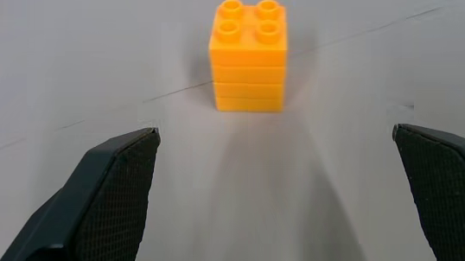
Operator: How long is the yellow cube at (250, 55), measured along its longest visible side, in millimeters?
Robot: I'd guess 50 millimeters.
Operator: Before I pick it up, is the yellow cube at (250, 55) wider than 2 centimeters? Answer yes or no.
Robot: yes
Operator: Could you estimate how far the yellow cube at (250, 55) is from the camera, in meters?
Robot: I'd estimate 0.14 meters.
